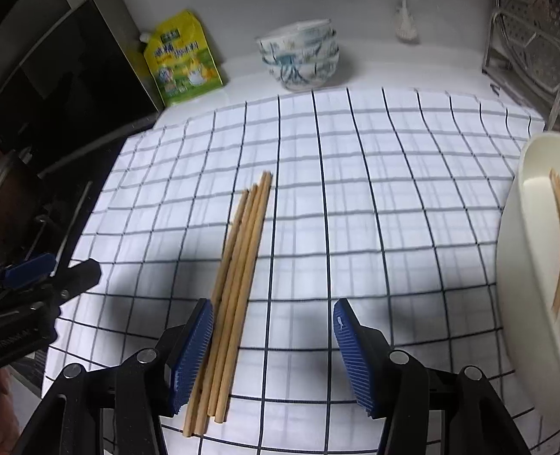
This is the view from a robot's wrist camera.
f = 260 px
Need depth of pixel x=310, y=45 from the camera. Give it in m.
0.283 metres
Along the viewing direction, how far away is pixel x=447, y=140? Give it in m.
0.259 metres
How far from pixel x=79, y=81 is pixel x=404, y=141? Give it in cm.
56.0 centimetres
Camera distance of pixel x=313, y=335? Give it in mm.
180 millimetres
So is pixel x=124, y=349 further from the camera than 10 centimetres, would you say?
Yes
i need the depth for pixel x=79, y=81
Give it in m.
0.336 metres
